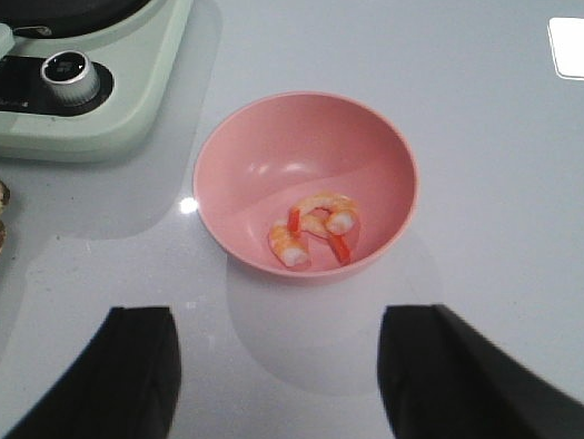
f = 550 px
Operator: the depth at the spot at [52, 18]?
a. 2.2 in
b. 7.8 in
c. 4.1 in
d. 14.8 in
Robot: d
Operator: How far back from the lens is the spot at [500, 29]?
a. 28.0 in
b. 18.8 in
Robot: b
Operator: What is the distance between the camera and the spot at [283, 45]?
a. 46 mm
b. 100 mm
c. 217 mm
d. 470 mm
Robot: d
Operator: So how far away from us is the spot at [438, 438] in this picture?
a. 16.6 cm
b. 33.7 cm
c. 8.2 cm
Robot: c
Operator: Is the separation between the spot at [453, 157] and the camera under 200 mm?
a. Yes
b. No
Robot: b
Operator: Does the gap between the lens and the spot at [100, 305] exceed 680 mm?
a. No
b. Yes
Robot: a
